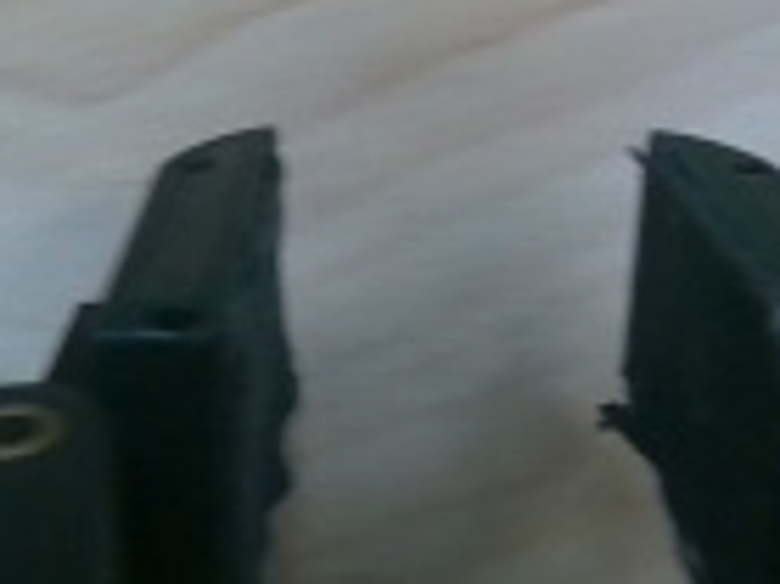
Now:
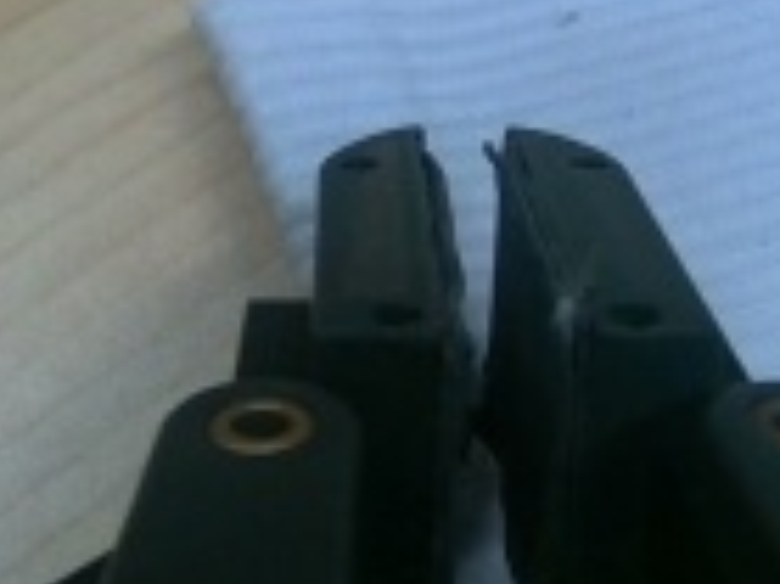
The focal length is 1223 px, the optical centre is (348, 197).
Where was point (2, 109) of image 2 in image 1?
out of view
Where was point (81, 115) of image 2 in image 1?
out of view
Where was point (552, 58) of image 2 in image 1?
out of view
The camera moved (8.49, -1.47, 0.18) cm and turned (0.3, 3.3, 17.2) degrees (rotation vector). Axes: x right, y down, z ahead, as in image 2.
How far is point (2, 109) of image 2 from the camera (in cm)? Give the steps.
In image 1: out of view, so can't triangulate
Depth by eye: about 13.4 cm
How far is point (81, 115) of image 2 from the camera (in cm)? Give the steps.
In image 1: out of view, so can't triangulate
Depth by eye: about 13.3 cm
